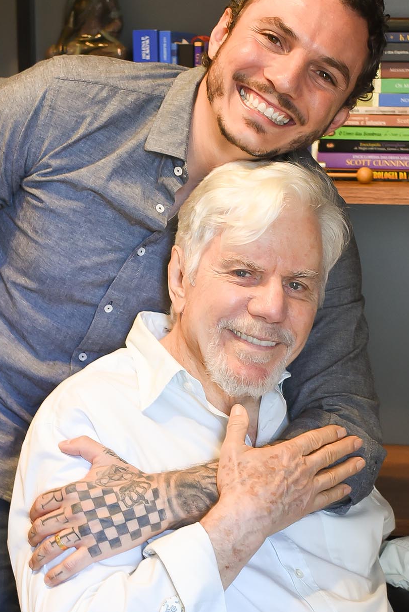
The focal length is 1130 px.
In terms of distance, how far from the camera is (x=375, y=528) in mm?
1648

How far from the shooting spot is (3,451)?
178cm

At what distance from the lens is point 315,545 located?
158cm

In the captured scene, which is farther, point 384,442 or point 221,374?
point 384,442

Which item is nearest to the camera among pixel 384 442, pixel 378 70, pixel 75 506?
pixel 75 506

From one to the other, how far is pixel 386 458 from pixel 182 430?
3.13 feet

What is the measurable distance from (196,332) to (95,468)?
24cm

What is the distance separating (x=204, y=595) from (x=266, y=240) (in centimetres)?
48

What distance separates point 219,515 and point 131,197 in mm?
564

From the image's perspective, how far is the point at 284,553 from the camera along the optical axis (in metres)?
1.54

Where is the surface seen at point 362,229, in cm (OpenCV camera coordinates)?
(34, -17, 244)

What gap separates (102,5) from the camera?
7.75 ft

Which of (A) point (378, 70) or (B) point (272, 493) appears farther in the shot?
(A) point (378, 70)

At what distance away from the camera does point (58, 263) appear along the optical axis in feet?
5.67

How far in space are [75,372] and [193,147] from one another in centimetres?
39

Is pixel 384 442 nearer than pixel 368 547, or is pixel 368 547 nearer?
pixel 368 547

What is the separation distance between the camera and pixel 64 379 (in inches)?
66.7

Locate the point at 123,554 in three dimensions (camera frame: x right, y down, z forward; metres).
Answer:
(-0.10, 0.31, 1.39)

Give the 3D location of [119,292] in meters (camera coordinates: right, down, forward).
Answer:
(-0.13, -0.02, 1.72)

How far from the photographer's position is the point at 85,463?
57.5 inches

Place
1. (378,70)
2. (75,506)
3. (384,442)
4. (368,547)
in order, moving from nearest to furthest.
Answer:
1. (75,506)
2. (368,547)
3. (378,70)
4. (384,442)

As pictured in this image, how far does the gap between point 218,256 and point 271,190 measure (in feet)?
0.38

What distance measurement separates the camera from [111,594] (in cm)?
133
